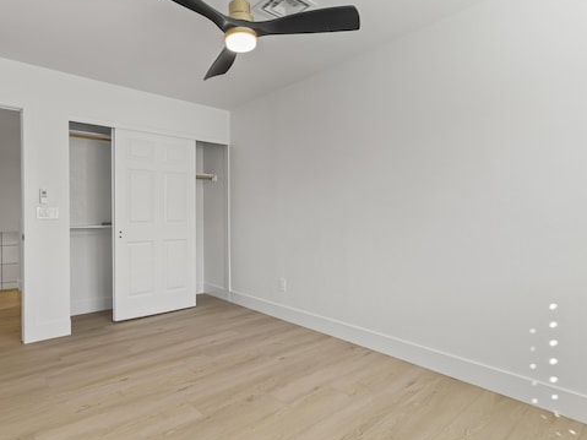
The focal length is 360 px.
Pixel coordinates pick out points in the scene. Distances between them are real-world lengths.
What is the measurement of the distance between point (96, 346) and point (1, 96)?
2324 millimetres

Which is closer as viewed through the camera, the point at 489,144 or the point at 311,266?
the point at 489,144

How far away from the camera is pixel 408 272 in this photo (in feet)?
9.31

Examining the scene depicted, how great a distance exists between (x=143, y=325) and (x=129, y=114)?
7.38ft

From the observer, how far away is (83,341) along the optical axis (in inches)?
123

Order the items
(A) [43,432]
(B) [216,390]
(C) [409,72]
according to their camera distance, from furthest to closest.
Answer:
1. (C) [409,72]
2. (B) [216,390]
3. (A) [43,432]

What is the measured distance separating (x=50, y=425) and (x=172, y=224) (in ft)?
8.36

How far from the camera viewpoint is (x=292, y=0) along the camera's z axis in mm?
2290

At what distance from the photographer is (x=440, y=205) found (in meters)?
2.66

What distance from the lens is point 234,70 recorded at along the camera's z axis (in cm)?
335

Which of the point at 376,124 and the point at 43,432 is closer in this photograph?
the point at 43,432

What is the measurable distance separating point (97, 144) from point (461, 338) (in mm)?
4181

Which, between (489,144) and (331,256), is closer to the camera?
(489,144)

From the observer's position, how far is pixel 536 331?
87.4 inches

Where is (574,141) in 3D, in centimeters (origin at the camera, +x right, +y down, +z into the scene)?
(158, -44, 211)

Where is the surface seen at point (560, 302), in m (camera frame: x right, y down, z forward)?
(1.54, 0.48, 2.15)

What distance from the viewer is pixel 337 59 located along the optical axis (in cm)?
320

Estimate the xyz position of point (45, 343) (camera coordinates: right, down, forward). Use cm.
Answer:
(-222, 111, 306)

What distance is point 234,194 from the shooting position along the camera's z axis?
15.0 ft

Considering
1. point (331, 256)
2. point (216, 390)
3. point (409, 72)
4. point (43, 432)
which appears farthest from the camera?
point (331, 256)

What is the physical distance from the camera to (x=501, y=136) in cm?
237

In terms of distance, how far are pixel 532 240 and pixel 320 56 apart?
2152 millimetres

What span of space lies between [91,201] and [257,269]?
2.11 m
